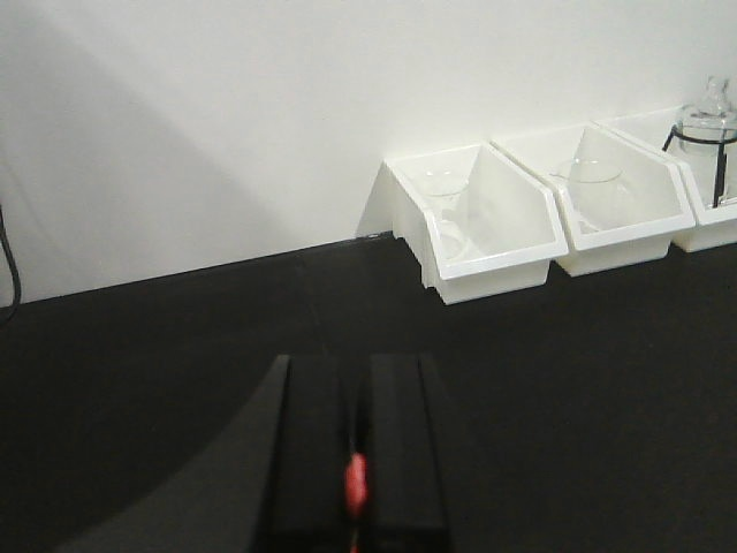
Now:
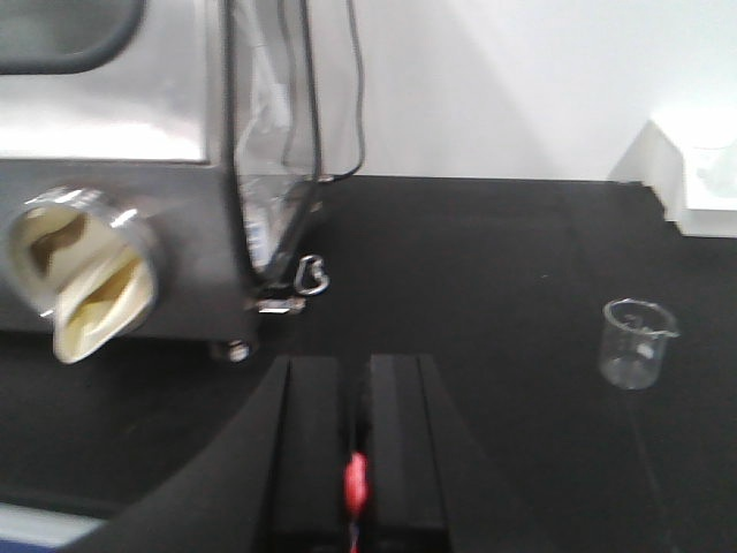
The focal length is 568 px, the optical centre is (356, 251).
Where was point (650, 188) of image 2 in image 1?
[402, 240]
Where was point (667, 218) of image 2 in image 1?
[425, 283]
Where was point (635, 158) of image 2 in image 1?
[379, 206]
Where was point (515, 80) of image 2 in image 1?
[215, 139]
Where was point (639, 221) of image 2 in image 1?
[397, 293]
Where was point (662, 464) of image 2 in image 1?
out of view
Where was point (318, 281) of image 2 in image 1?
out of view
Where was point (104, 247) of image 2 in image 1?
out of view
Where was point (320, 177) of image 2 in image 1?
out of view
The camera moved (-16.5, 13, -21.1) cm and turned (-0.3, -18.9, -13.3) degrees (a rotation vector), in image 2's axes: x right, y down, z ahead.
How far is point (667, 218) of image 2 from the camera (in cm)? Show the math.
Match in image 1: (425, 283)
Lens distortion: small
Without the rotation = (425, 283) rotated by (0.3, 18.9, 13.3) degrees = (619, 323)
Disparity in y = 323 - 218 = 105 px
Pixels from centre = 323 - 251 = 72 px
Depth = (focal length * move down - pixels from centre * move ahead) / disparity = (568 * 13 - 72 * (-21.1)) / 105 = (7384 - (-1519.2)) / 105 = 8903.2 / 105 = 84.8 cm
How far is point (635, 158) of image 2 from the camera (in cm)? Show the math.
Match in image 1: (379, 206)
Lens distortion: small
Without the rotation = (379, 206) rotated by (0.3, 18.9, 13.3) degrees = (586, 229)
Disparity in y = 229 - 158 = 71 px
Pixels from centre = 229 - 251 = -22 px
Depth = (focal length * move down - pixels from centre * move ahead) / disparity = (568 * 13 - (-22) * (-21.1)) / 71 = (7384 - 464.2) / 71 = 6919.8 / 71 = 97.5 cm
